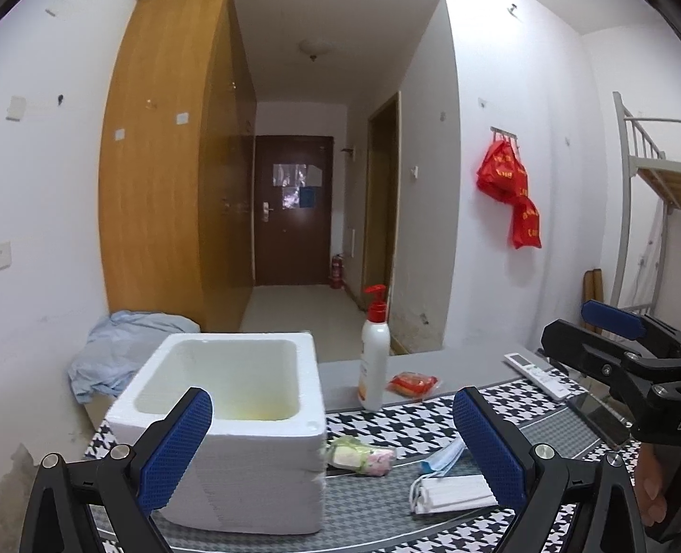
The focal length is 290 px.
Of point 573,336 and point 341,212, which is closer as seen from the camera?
point 573,336

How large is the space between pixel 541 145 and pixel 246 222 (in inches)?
115.01

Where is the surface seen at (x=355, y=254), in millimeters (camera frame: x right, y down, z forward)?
(169, -254, 3353)

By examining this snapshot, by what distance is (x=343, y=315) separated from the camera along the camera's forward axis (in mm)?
2955

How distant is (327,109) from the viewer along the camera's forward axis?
3.570 meters

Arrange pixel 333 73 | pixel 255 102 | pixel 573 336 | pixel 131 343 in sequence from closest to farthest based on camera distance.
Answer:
pixel 573 336 < pixel 131 343 < pixel 333 73 < pixel 255 102

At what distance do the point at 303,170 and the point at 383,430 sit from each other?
12.278 ft

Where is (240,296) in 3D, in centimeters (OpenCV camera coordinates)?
(-93.5, 18.0, 263.1)

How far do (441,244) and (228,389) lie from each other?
147.2cm

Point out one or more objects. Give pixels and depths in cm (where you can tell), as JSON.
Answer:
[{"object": "foam box", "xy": [230, 429], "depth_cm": 17.2}, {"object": "bunk bed", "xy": [662, 173]}, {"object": "white mask", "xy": [453, 493], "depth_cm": 23.7}]

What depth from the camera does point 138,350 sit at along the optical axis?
3.234ft

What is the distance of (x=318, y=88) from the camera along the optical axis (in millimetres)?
3034

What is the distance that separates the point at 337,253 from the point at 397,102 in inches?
92.73

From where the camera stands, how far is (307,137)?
3612 mm

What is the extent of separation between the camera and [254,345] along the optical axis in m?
0.321

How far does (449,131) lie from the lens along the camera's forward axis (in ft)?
4.584

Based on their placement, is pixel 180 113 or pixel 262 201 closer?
pixel 180 113

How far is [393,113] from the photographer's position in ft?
7.188
